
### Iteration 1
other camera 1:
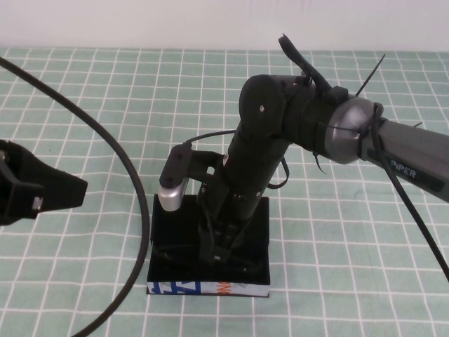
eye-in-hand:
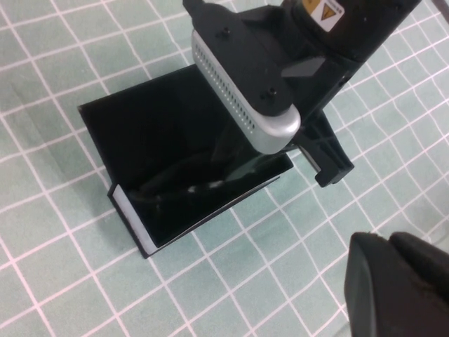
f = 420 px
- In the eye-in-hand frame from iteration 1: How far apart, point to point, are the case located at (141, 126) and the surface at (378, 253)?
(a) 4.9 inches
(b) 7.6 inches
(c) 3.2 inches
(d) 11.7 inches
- d
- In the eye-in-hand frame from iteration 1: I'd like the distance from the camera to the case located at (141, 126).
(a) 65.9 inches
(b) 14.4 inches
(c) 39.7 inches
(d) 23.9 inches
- b

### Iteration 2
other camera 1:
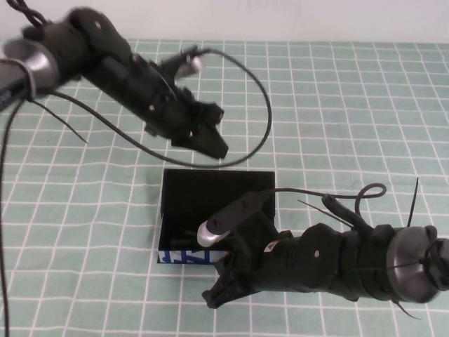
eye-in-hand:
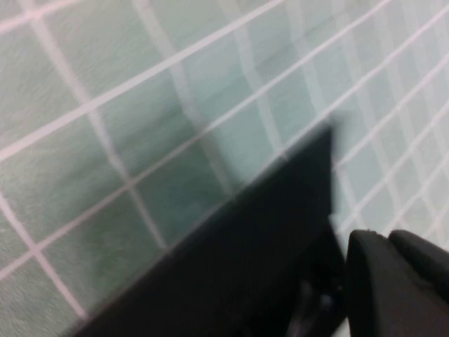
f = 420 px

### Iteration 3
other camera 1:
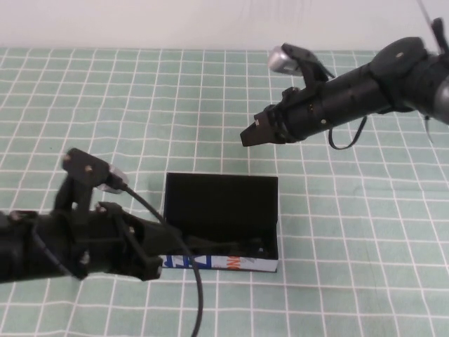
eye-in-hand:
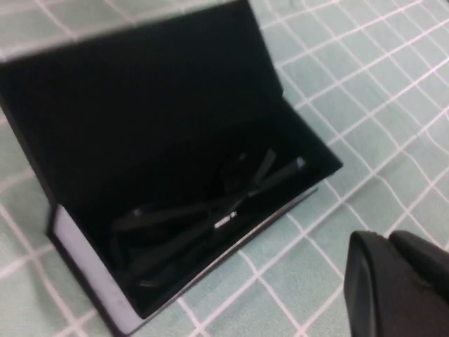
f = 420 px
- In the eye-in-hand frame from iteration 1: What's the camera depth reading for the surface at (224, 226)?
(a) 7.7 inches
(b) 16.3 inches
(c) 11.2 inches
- b
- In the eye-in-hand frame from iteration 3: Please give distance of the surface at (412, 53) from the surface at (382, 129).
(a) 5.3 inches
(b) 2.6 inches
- a
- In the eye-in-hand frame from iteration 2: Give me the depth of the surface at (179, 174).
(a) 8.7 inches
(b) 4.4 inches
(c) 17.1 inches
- a
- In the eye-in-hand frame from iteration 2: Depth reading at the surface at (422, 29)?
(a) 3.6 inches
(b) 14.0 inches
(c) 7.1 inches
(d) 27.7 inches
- b
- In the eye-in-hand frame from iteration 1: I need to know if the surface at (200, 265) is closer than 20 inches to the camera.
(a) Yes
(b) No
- a
